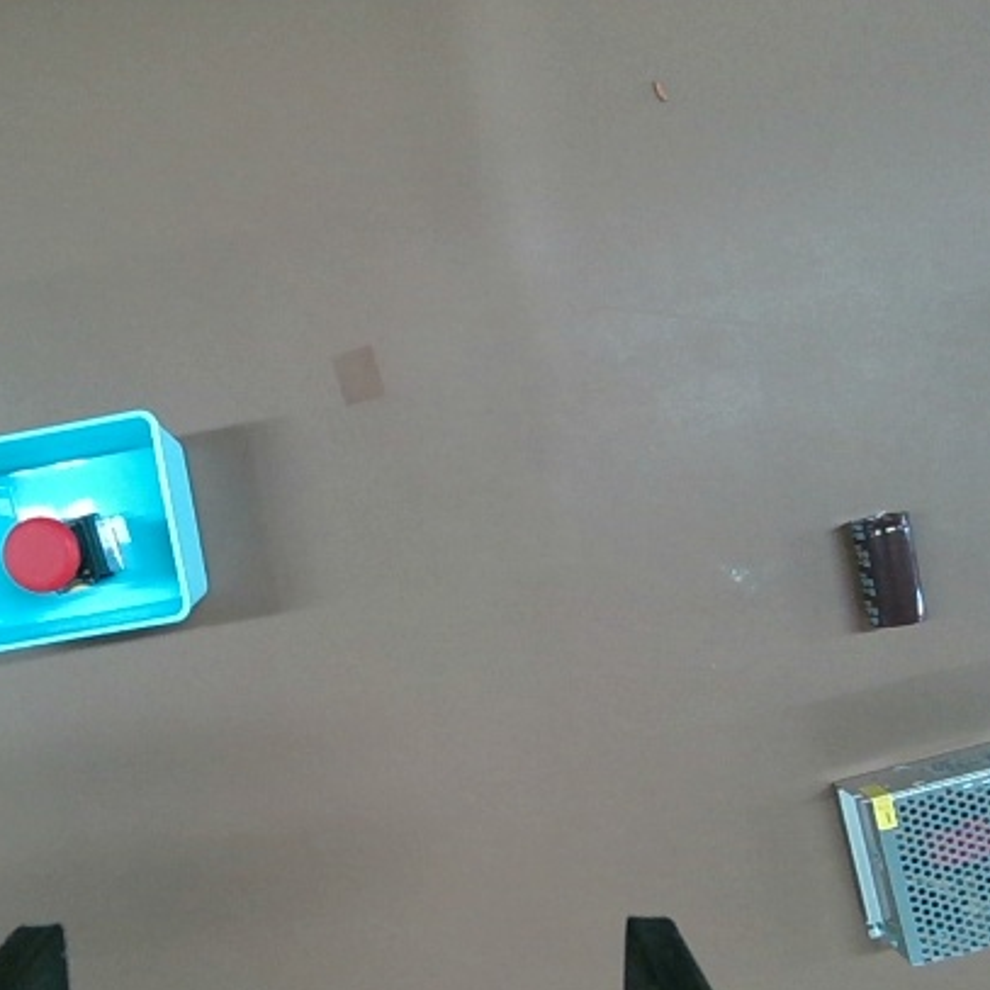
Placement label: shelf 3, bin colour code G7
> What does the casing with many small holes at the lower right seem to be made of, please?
Metal
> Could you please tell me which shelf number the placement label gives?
Shelf 3
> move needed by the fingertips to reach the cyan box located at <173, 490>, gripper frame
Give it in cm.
11.5 cm to the left / 8.4 cm up / 34.1 cm forward
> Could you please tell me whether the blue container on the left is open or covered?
Open
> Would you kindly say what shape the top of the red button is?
Round
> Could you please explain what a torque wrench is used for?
A torque wrench is used to tighten bolts or nuts to a specific torque.
